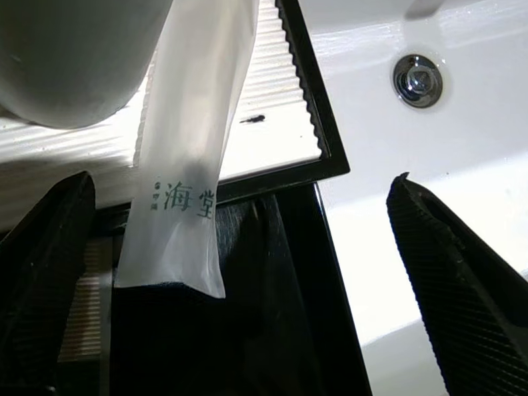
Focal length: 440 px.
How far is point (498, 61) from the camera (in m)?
0.450
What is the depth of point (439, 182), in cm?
42.0
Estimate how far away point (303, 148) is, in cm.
16.8
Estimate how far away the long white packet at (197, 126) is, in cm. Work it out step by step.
Real size ~ 3.0 cm
Edge pixels: (142, 120), (229, 130)
Size in the image = sqrt((229 - 142)**2 + (130 - 120)**2) = 88 px
Depth = focal length * real size / size in the image = 440 * 3.0 / 88 = 15.0 cm
